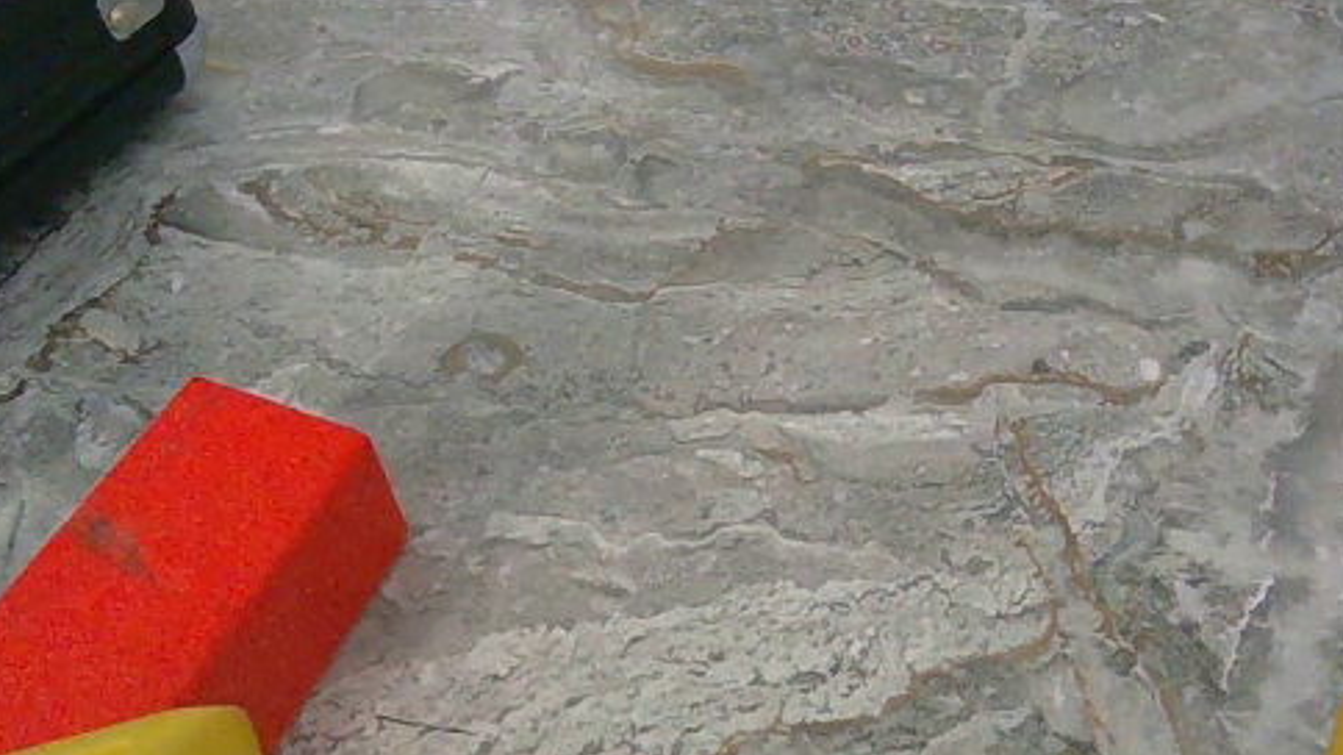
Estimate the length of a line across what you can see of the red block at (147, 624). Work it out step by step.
Real span ≈ 4.0 cm
Edges: (50, 538), (279, 740)
Span in pixels = √((279 − 50)² + (740 − 538)²) = 305 px
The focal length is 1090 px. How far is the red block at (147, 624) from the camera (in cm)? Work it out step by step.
Depth = focal length × real span ÷ span in pixels = 1090 × 4.0 ÷ 305 = 14.3 cm
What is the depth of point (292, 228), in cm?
21.2
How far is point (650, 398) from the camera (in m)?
0.19
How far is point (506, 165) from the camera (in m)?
0.23
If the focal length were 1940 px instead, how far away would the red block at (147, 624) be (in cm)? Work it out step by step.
Depth = focal length × real span ÷ span in pixels = 1940 × 4.0 ÷ 305 = 25.4 cm
